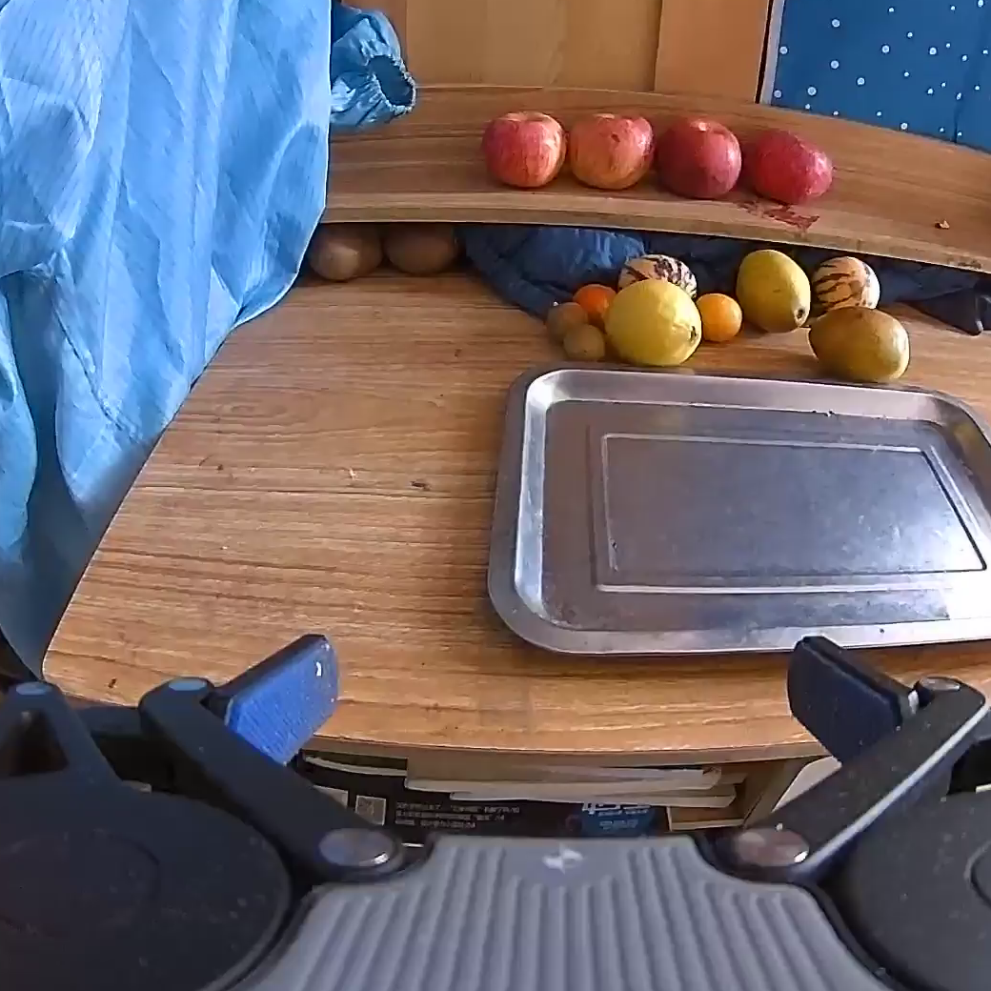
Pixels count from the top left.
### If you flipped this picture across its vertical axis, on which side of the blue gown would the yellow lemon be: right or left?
Left

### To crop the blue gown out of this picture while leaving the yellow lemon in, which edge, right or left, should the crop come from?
Left

